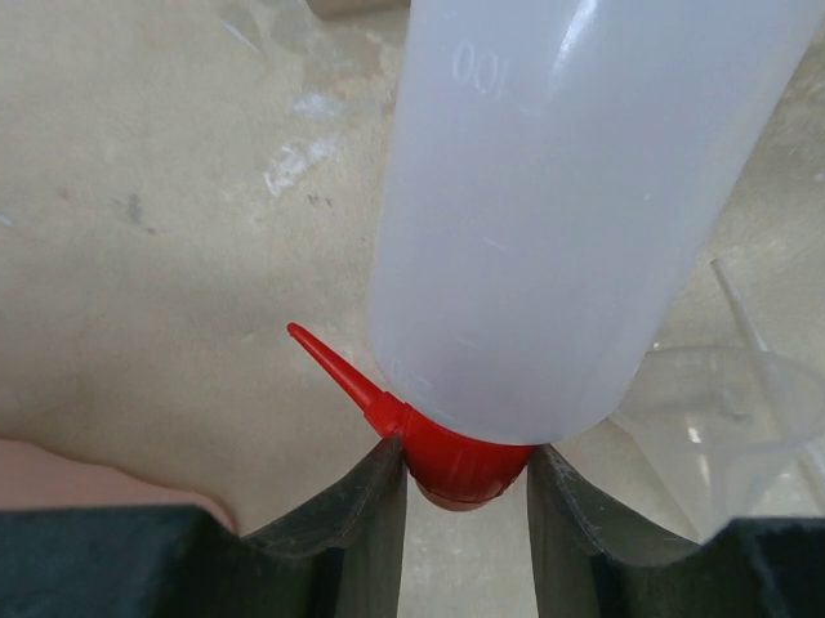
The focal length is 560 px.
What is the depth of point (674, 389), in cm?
19.2
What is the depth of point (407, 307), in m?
0.10
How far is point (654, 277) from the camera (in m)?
0.09
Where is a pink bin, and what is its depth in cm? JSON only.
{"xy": [10, 477], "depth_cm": 21.3}
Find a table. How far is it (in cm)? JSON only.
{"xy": [89, 193], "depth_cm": 20.7}
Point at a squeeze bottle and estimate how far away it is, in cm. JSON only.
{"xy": [566, 193], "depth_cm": 8.1}
